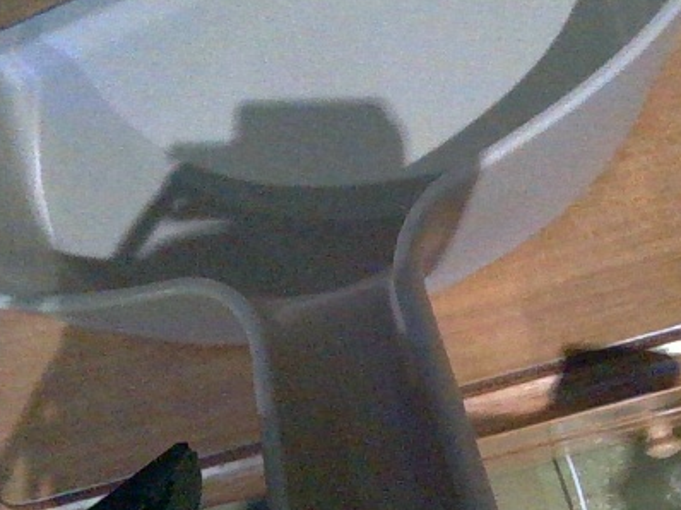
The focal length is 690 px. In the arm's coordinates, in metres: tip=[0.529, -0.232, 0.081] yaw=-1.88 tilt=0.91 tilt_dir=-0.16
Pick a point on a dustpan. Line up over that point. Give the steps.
Dustpan: at (344, 65)
Where the gripper would land: (469, 475)
Offset right in the image ≈ -0.040 m
Offset up in the image ≈ 0.131 m
Image right, in the arm's axes = (cos(yaw), sin(yaw)) = (cos(-1.88), sin(-1.88)) = (-0.304, -0.953)
Image up, in the arm's axes = (-sin(yaw), cos(yaw)) = (0.953, -0.304)
Move = offset right × image right + offset up × image up = -0.040 × (-0.304, -0.953) + 0.131 × (0.953, -0.304) = (0.137, -0.002) m
Goal = tip + move = (0.529, -0.232) + (0.137, -0.002) = (0.666, -0.234) m
Length of the move = √(0.137² + (-0.002)²) = 0.137 m
Lined up to begin with (within 0.02 m)? 0.137 ≥ 0.02, so no
